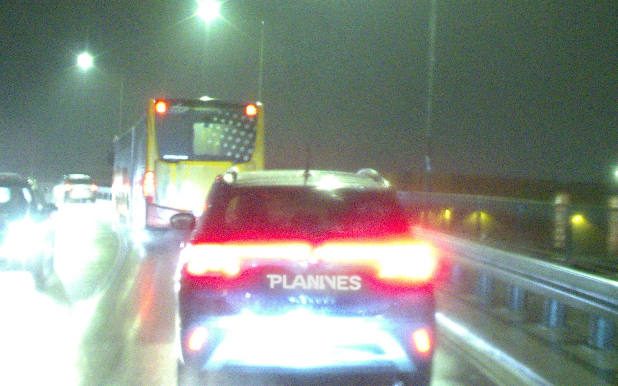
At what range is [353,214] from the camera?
6.39 metres

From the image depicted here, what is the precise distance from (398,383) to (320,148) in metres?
1.42

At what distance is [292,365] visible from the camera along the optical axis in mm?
6226

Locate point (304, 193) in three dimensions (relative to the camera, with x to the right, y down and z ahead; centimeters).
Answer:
(-1, 3, 656)

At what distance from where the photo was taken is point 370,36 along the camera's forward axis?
635 centimetres

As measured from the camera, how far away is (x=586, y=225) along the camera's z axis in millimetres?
17522

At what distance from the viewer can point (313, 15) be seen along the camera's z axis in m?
6.20

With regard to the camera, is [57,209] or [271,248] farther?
[57,209]

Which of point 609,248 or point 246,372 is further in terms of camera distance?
point 609,248

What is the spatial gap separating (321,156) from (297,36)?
739 mm

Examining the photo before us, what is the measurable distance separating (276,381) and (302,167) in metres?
1.23

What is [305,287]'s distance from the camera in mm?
6285

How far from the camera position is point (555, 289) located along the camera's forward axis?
9.57 m

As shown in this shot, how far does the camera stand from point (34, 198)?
17.3 metres

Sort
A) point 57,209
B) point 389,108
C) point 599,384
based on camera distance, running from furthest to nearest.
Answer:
point 57,209, point 599,384, point 389,108

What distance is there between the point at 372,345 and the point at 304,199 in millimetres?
923

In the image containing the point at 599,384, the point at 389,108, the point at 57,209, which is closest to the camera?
the point at 389,108

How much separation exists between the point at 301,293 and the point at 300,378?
0.47 m

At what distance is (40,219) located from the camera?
610 inches

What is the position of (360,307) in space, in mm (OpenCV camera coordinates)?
(307, 673, 6339)

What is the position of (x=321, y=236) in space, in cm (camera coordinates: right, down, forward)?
(9, 27, 637)

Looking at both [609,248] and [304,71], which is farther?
[609,248]

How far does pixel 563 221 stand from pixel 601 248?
181cm
